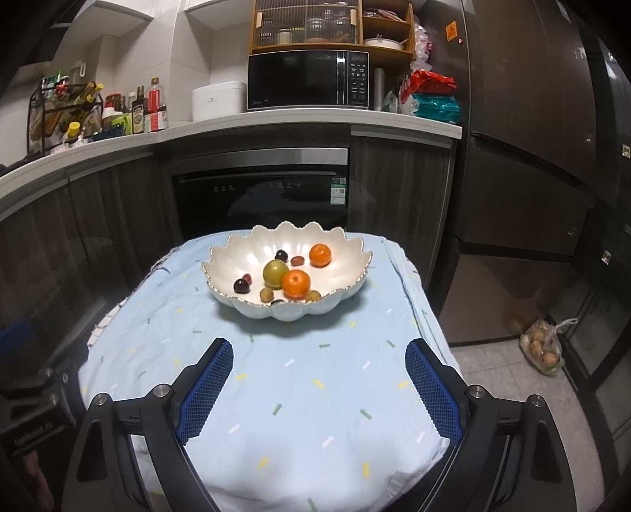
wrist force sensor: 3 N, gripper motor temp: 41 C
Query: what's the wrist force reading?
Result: 3 N
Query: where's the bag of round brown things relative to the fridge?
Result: It's on the floor next to the fridge.
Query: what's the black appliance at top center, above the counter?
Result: a microwave
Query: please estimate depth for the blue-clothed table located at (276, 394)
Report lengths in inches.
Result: 9.8 inches
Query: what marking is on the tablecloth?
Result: It has small scattered dashes in yellow, green and white.
